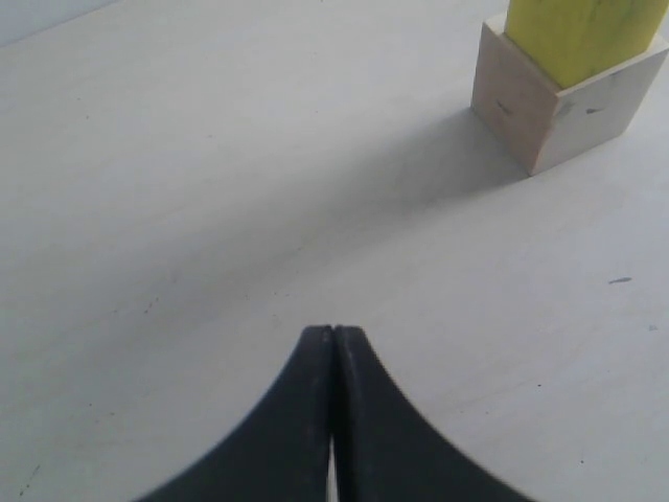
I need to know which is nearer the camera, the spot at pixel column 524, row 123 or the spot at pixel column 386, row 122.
the spot at pixel column 524, row 123
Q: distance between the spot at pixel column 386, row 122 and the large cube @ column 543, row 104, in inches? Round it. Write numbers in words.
five inches
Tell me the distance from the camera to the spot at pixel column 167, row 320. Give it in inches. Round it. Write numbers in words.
fourteen inches
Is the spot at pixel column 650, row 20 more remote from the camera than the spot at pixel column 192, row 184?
no
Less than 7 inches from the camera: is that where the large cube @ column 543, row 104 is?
no
